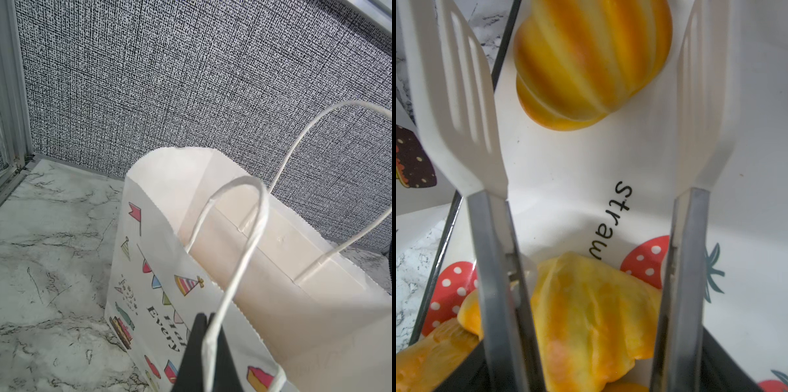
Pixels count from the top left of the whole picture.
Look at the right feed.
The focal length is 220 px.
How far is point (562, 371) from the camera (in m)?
0.111
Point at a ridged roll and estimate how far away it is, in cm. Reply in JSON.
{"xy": [591, 61], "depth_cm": 9.7}
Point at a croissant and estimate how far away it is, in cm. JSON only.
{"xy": [588, 322], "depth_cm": 11.3}
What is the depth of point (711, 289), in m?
0.142
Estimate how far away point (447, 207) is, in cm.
16.4
